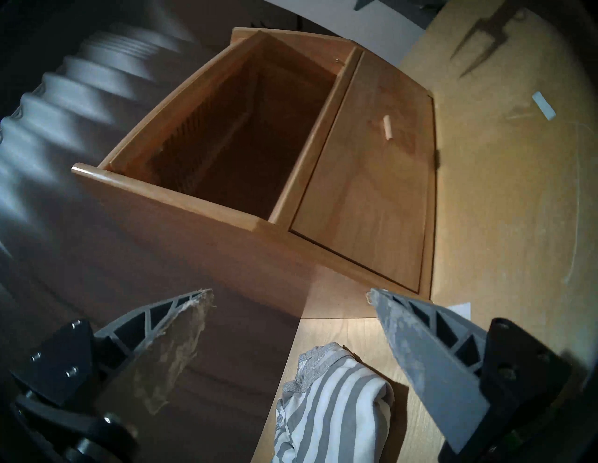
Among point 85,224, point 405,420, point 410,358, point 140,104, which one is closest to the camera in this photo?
point 410,358

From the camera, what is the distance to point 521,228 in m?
0.149

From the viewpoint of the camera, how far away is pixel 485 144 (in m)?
0.218

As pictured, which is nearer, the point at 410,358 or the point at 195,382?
the point at 410,358

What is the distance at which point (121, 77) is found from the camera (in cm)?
122.3

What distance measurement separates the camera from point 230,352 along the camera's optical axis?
2.941 feet

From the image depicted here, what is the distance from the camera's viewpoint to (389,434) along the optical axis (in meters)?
0.167

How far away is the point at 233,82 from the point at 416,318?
40.9cm

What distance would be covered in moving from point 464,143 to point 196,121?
1.151ft

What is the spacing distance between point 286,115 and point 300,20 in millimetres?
1222

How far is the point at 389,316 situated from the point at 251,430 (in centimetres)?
106.2

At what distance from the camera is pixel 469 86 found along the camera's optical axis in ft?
0.914

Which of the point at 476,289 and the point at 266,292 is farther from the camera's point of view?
the point at 266,292

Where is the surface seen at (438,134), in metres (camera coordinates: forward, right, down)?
(0.314, 0.214, -0.144)

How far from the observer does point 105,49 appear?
3.994 ft

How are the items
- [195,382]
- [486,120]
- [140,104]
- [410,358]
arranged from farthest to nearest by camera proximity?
[140,104] > [195,382] > [486,120] > [410,358]

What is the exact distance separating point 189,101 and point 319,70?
0.892 ft

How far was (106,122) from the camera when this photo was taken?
110.3 cm

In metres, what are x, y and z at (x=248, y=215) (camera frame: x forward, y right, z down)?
(0.177, -0.037, -0.012)

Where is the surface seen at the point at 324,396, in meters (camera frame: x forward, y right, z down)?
(0.208, 0.028, 0.165)

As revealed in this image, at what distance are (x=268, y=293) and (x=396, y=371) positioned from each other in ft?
0.696

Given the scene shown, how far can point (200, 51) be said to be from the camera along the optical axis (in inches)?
59.52
